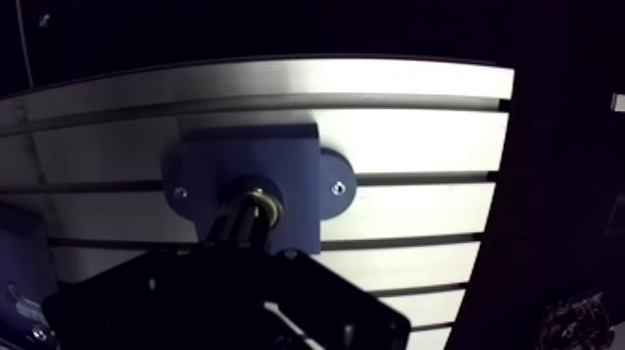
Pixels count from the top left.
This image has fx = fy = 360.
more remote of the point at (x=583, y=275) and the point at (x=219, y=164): The point at (x=583, y=275).
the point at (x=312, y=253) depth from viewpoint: 21.3 cm.
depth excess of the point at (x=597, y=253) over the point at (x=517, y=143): 30.2 cm.
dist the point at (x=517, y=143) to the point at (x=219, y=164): 125.8 cm.
